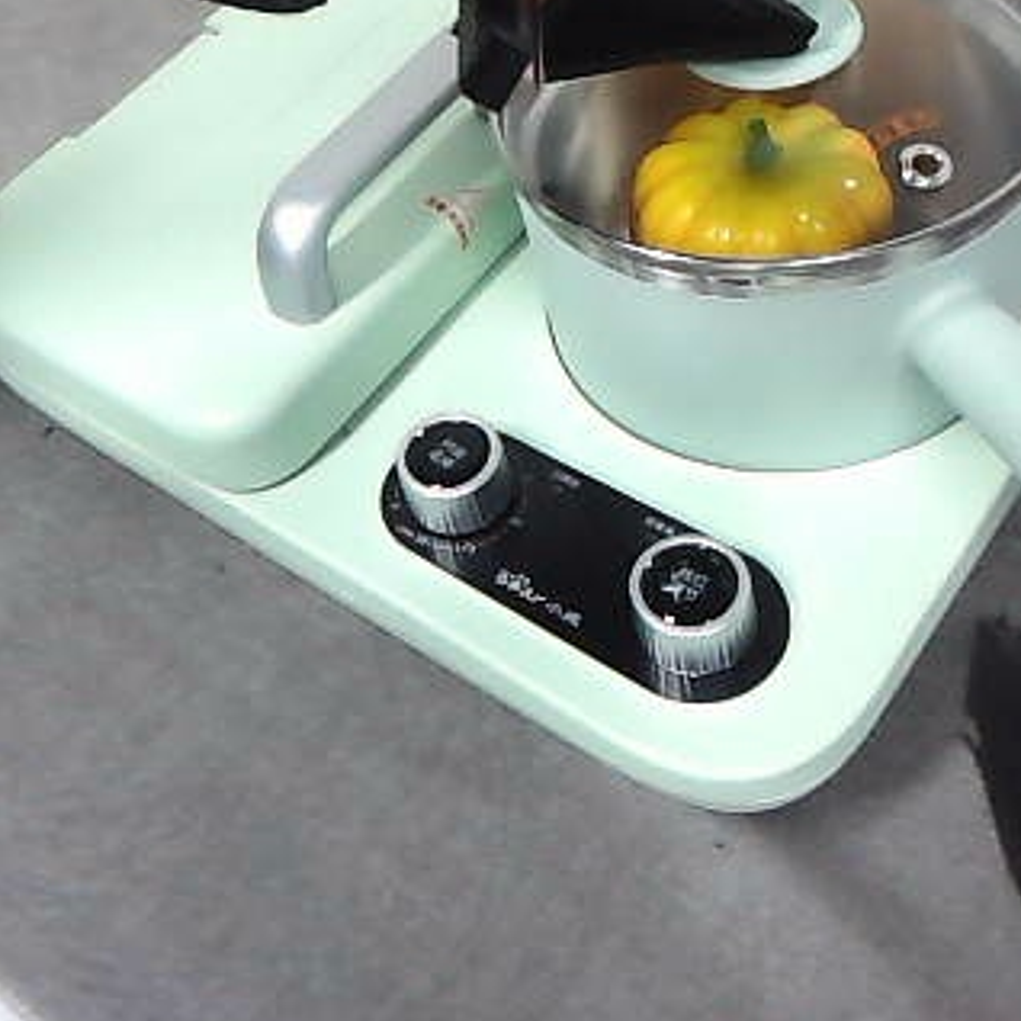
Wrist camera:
To pass between the lid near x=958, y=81 and the knob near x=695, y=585 without going around either, which side of the lid should the fingers skim past, left or right? left
To find the knob in the image after spotting the lid, should I look left or right? left
